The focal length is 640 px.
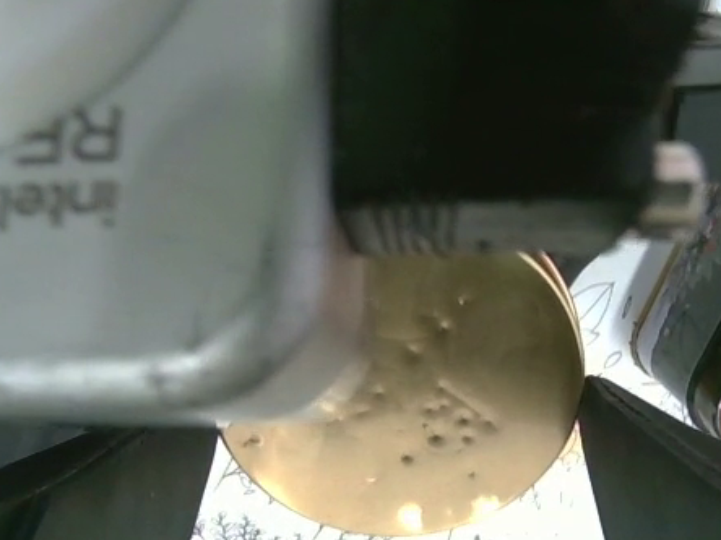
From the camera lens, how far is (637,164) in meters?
0.029

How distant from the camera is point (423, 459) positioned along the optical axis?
0.461 ft

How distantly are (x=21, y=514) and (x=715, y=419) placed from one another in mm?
151

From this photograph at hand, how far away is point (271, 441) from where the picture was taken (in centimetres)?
14.1

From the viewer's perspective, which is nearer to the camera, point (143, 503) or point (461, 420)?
point (143, 503)

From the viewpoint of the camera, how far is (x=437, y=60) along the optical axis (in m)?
0.029

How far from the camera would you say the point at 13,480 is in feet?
0.285

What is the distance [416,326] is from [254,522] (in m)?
0.133

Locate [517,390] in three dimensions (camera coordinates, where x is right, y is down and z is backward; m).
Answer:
(0.034, 0.026, -0.134)

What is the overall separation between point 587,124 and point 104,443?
0.095 m

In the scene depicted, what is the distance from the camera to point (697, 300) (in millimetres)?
174

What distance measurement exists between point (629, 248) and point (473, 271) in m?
0.095

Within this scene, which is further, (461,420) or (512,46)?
(461,420)

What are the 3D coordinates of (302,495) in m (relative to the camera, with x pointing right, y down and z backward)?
(-0.013, 0.052, -0.145)

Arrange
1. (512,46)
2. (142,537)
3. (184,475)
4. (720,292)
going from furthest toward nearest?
(720,292)
(184,475)
(142,537)
(512,46)

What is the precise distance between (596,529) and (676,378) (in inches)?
3.22

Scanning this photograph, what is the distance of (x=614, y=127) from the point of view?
0.094 feet

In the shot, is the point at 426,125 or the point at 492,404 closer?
the point at 426,125

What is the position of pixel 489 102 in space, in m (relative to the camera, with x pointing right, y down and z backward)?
(0.006, -0.008, -0.029)

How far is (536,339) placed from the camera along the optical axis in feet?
0.426

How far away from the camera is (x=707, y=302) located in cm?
16.8

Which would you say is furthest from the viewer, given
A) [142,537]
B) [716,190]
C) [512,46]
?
[716,190]
